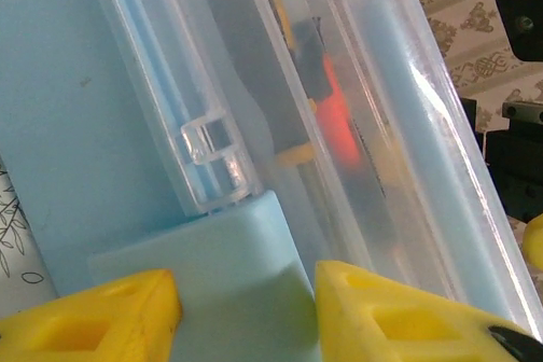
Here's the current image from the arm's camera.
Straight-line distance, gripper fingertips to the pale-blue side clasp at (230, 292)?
about 0.7 cm
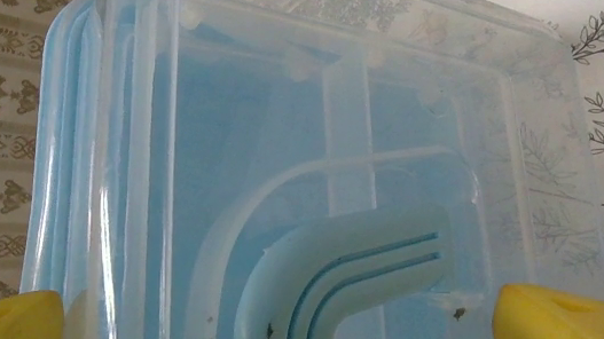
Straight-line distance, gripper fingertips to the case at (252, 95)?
about 4.5 cm
